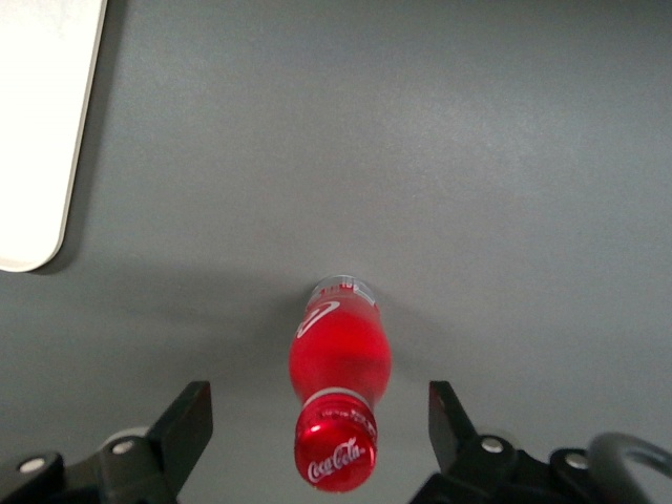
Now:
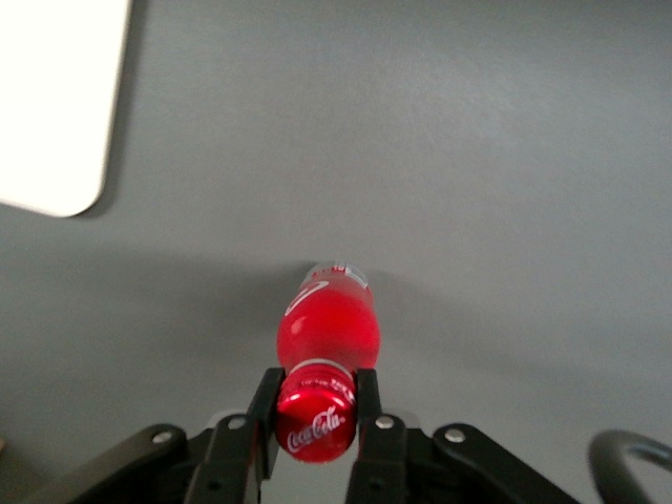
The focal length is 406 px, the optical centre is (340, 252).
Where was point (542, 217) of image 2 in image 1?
[573, 278]
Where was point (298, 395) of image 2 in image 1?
moved
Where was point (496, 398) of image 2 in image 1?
hidden
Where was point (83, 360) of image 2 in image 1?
[29, 444]
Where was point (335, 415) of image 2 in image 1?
moved
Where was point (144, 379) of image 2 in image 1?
hidden
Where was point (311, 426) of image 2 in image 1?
moved
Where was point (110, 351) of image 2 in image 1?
[64, 432]
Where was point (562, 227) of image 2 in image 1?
[596, 289]
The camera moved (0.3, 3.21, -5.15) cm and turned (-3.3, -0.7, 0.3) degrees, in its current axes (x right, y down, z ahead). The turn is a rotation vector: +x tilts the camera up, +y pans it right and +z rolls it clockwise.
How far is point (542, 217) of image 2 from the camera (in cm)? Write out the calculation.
Same point in image 1: (573, 278)
Lens distortion: small
With the camera's turn undone = (573, 278) rotated by (3.3, 0.7, -0.3) degrees = (579, 253)
Disparity in x = 579 - 542 = 37 px
Pixels from centre = 579 - 340 = 239 px
Depth = (focal length * move right - pixels from centre * move ahead) / disparity = (406 * 0.3 - 239 * (-5.15)) / 37 = (121.8 - (-1230.85)) / 37 = 1352.65 / 37 = 36.6 cm
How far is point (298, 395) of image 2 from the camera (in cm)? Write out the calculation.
Same point in image 1: it moved, so can't triangulate
Depth by eye ≈ 12.8 cm
